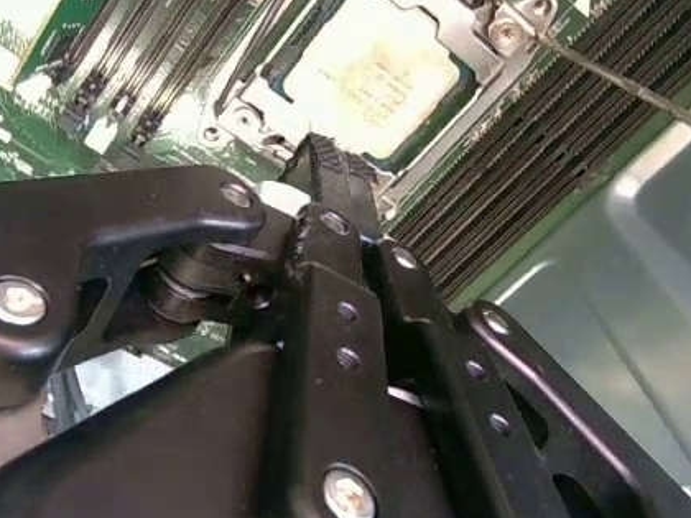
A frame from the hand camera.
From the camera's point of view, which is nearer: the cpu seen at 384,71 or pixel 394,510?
Pixel 394,510.
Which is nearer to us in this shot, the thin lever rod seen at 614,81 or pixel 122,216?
Pixel 122,216.
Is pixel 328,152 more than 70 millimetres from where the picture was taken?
Yes.
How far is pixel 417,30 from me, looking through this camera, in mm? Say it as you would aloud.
One hundred ninety-two millimetres.
